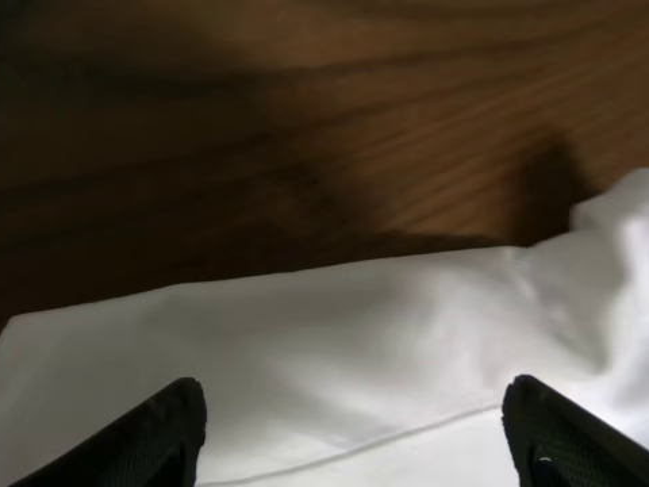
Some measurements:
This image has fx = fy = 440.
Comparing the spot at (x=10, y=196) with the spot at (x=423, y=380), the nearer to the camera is the spot at (x=10, y=196).
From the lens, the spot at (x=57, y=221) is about 11.8 cm away.
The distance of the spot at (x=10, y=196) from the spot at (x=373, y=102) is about 10.4 cm.
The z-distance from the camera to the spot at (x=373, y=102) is 14.1 cm.
